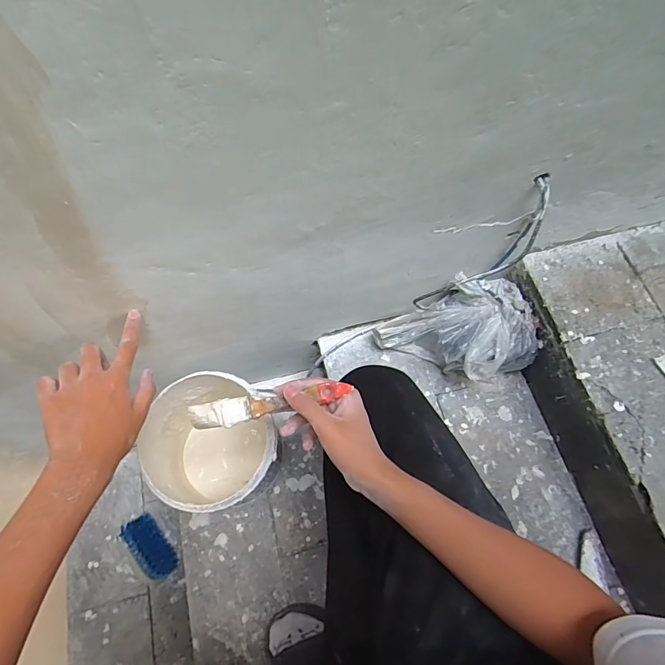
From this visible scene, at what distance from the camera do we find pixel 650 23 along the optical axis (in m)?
0.317

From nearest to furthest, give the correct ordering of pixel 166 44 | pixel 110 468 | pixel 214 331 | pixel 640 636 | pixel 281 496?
pixel 166 44 → pixel 640 636 → pixel 110 468 → pixel 214 331 → pixel 281 496

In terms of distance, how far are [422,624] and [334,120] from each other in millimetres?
452

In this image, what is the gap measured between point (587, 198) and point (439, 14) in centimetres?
37.7

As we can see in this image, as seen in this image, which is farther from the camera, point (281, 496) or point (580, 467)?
point (281, 496)

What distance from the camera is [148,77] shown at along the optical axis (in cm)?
26.0

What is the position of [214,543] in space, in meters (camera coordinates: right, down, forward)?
(-0.195, 0.350, 0.695)

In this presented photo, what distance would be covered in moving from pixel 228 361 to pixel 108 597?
557mm

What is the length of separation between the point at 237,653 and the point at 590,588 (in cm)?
52.1

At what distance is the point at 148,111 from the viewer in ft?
0.915

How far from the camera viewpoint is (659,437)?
524 mm

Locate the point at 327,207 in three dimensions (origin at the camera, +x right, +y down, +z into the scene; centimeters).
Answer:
(-0.4, -12.3, 41.4)

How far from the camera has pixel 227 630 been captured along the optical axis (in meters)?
0.649

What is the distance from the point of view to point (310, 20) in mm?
255

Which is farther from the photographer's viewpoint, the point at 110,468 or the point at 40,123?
the point at 110,468

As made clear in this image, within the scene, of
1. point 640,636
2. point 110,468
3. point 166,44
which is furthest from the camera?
point 110,468

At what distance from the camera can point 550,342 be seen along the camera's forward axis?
23.60 inches

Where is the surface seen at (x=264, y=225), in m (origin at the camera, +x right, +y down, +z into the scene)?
(-0.067, -0.104, 0.409)

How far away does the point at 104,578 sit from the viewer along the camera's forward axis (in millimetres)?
823

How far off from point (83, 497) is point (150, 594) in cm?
61.1

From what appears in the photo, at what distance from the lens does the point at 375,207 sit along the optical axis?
1.414ft

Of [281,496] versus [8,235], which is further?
[281,496]

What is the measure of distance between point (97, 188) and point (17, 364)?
298 mm
